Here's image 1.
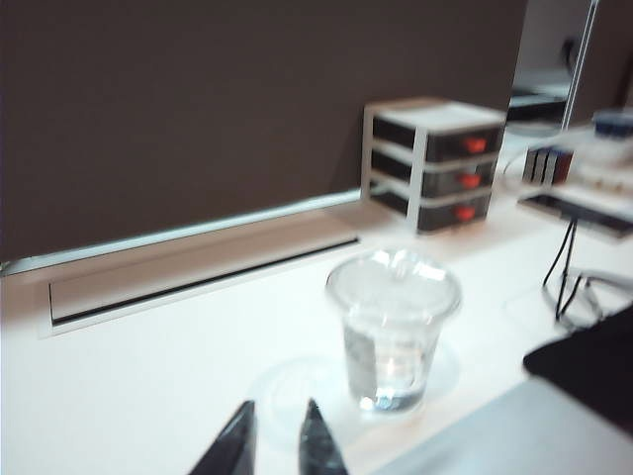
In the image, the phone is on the right.
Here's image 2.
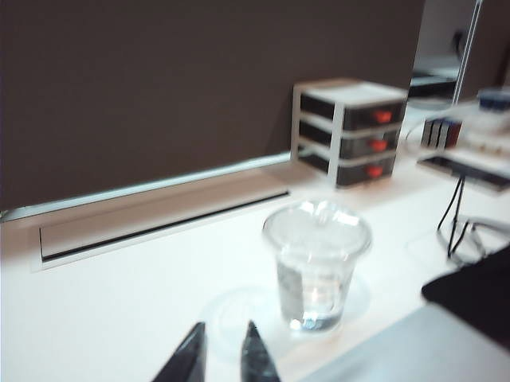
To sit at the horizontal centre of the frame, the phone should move left.
